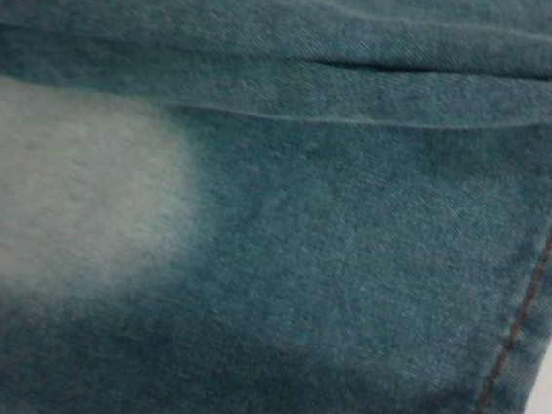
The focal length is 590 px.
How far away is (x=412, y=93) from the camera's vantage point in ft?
0.550

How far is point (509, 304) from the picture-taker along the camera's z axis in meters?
0.192

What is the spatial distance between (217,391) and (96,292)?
5.0 centimetres

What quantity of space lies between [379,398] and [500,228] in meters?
0.068

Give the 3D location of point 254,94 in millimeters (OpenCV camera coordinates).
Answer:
(-6, -34, 180)

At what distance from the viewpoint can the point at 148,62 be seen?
0.181 m

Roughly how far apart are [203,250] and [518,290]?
103 millimetres

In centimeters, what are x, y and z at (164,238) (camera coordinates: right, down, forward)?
(-3.6, 1.0, 19.4)

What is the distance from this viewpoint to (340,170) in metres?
0.198

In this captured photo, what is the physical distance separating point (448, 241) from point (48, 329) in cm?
13.1

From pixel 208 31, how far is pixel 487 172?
4.00 inches

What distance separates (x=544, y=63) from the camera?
0.181 meters

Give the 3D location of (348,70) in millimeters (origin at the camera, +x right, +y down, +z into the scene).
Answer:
(21, -39, 172)

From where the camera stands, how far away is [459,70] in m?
0.176

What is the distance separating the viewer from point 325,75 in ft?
0.568

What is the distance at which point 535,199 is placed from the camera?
197 millimetres

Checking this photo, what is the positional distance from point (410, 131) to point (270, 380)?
9.4cm

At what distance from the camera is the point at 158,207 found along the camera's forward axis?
19.5 centimetres
